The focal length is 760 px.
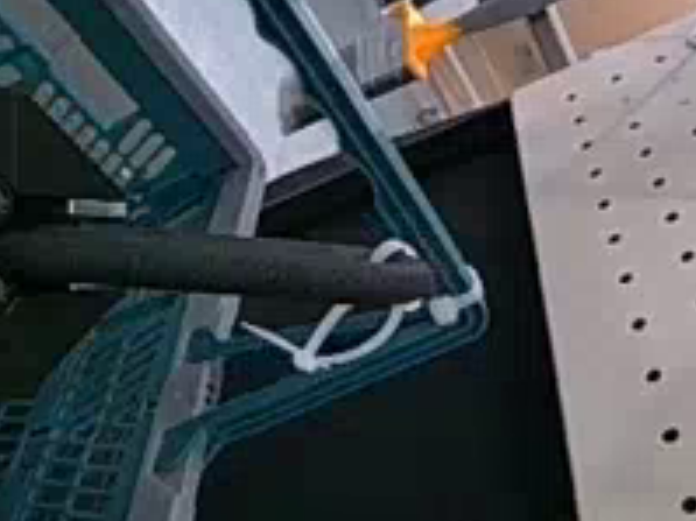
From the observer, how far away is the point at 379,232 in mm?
492

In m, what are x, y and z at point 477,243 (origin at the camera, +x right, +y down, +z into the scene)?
(0.077, -0.010, 0.440)

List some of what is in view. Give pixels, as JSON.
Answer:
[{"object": "black wrench", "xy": [278, 270]}]

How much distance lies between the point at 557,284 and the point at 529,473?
0.094m

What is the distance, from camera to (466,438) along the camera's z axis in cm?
33.9

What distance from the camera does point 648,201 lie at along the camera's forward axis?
1.184 ft

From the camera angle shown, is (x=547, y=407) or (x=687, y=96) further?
(x=687, y=96)

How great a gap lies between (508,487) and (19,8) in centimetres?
30.0

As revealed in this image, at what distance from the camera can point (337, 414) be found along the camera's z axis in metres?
0.396

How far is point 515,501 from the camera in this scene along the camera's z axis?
302mm

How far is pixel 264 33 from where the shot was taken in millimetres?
178

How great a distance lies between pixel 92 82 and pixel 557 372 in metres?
0.257

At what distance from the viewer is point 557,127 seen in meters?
0.450

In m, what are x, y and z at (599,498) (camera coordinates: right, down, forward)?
(0.091, 0.087, 0.267)

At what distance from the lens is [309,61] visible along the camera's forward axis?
0.183 metres

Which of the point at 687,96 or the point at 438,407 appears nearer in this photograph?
the point at 438,407

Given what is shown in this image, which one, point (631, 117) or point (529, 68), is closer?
point (631, 117)

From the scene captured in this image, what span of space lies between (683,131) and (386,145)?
0.253m
